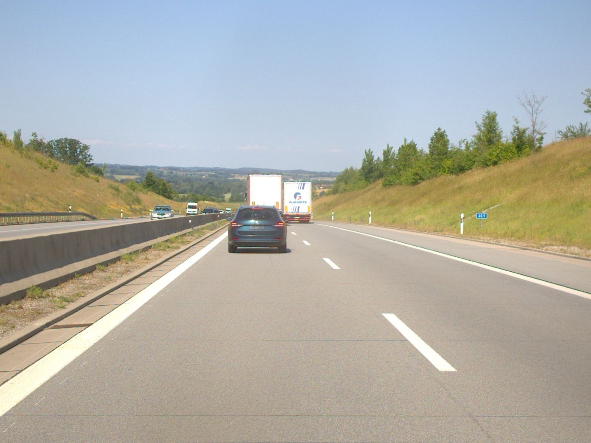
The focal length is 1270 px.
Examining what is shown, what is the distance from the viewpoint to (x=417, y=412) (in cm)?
920

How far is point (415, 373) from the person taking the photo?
447 inches

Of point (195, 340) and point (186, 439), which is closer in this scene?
point (186, 439)

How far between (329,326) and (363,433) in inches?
281

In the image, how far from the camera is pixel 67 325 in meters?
16.1

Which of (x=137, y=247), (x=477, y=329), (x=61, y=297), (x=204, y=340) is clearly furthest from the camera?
(x=137, y=247)

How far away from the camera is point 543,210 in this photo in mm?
58227

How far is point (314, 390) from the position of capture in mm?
10271

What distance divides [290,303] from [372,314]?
2267 mm

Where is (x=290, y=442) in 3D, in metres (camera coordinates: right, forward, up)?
(-0.03, 8.06, -1.40)

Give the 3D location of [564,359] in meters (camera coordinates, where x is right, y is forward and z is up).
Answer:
(2.64, 12.44, -1.35)

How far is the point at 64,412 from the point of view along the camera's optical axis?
9164 millimetres

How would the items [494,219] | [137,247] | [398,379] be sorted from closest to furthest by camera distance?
[398,379], [137,247], [494,219]

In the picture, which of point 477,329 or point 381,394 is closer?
point 381,394

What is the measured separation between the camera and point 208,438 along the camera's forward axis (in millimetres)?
8201

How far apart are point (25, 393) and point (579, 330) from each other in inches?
301

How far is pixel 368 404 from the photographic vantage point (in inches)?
378

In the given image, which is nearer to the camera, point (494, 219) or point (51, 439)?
point (51, 439)

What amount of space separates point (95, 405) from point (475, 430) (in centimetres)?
287

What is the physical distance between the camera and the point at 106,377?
1100 centimetres

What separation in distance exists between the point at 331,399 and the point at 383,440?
1609 millimetres

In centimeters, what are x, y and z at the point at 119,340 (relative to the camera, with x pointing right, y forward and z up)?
(-193, 1390, -130)

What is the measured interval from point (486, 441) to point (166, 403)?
8.58ft
